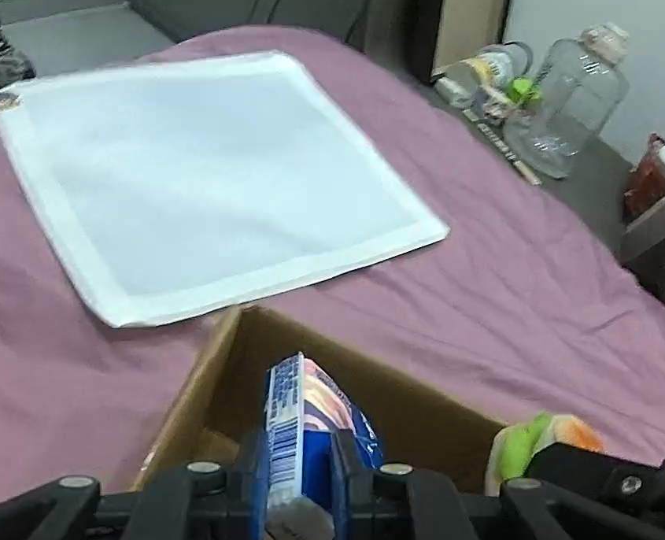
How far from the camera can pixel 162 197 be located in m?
0.377

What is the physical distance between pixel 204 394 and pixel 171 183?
0.207m

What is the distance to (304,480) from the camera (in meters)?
0.127

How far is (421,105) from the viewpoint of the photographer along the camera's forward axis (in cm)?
63.2

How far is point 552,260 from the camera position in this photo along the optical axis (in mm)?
538

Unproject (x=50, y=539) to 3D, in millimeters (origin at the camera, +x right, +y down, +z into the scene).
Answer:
(-40, 38, 69)

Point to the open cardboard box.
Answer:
(221, 377)

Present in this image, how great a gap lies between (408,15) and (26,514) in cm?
82.1

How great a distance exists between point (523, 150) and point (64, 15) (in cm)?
126.5

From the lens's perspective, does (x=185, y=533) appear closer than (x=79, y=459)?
Yes

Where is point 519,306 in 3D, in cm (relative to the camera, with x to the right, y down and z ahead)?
(15.5, 2.9, 47.0)

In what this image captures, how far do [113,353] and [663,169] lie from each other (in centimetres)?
76.0

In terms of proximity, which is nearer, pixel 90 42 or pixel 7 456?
pixel 7 456

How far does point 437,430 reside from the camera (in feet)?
0.797

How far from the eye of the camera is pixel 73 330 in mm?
287

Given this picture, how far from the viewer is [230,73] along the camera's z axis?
51.6 cm

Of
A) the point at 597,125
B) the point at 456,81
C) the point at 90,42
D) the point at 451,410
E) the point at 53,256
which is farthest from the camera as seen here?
the point at 90,42

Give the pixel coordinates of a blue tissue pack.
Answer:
(308, 448)

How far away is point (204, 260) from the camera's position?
1.161 ft
